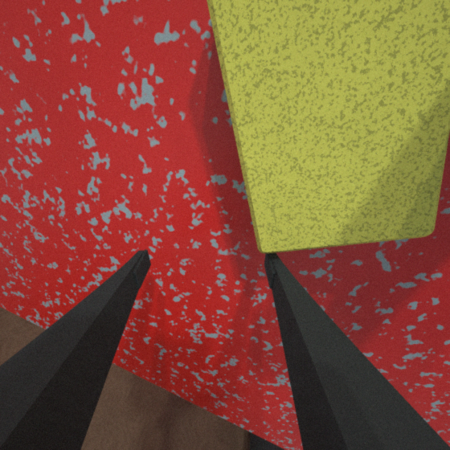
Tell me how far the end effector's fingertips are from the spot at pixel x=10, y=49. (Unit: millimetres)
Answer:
152
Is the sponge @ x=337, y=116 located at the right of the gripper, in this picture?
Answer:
yes
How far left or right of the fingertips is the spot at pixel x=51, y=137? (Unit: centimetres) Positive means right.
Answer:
-9.6
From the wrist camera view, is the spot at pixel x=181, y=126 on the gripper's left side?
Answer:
yes
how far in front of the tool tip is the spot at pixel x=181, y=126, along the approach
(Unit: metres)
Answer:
0.029
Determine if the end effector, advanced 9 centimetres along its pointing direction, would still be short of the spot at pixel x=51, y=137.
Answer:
no
